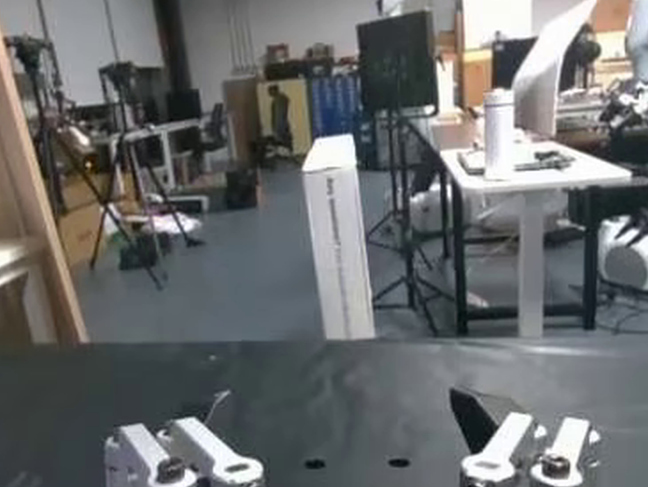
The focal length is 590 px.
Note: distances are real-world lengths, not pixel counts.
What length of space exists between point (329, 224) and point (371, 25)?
1265 mm

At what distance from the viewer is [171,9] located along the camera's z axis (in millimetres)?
7411

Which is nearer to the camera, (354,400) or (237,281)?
(354,400)

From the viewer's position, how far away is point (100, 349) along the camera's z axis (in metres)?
0.67

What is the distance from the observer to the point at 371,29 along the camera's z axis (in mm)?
2234

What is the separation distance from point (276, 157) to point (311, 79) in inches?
41.95

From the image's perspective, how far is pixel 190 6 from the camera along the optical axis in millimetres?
7402

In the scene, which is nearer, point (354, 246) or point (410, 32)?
point (354, 246)

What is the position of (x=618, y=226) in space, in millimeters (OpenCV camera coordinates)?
(1369, -77, 2728)

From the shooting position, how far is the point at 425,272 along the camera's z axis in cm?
316.1

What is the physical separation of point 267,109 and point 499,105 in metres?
6.27

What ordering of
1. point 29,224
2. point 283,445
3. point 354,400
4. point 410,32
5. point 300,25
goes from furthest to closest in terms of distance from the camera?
point 300,25
point 410,32
point 29,224
point 354,400
point 283,445

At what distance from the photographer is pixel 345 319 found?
51.20 inches

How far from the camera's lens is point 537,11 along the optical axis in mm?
7481

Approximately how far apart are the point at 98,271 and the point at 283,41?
4645 millimetres

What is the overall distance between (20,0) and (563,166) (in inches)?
234.75

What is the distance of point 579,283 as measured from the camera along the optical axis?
109.36 inches

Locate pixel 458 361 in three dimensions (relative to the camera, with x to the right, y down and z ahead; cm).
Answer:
(13.0, 11.4, 56.1)

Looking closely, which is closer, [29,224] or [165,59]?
[29,224]

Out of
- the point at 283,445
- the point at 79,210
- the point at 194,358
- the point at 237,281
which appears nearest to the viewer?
the point at 283,445

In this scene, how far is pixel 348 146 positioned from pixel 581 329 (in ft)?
4.61

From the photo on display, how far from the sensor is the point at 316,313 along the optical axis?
2837 millimetres

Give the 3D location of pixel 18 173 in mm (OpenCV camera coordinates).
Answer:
(-728, -166, 1384)
